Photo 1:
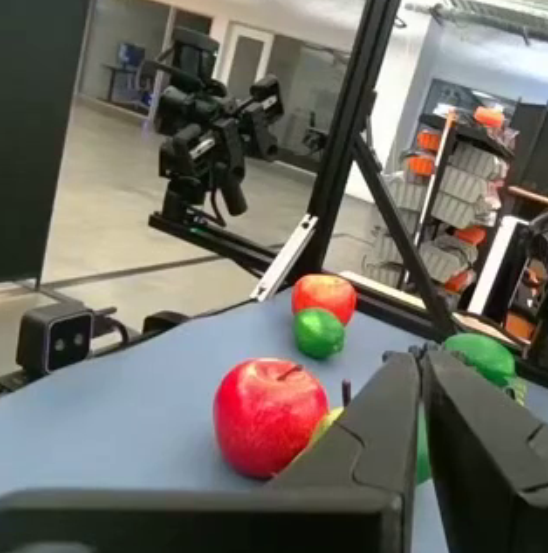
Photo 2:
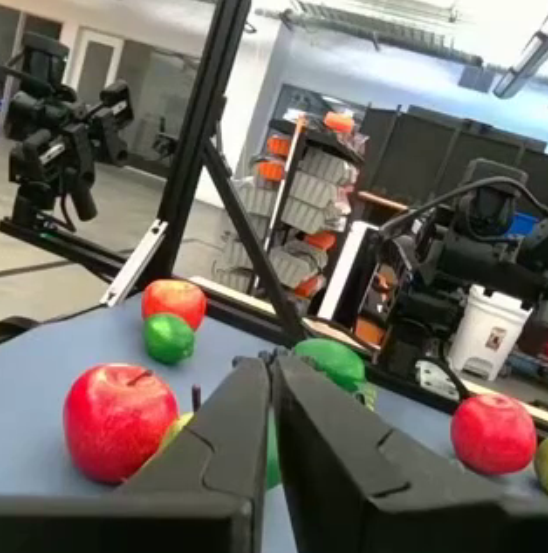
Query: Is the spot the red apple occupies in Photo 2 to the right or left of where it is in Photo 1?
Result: left
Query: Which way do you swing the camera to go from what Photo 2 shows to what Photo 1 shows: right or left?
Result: left
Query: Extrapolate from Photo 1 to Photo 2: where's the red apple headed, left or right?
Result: left
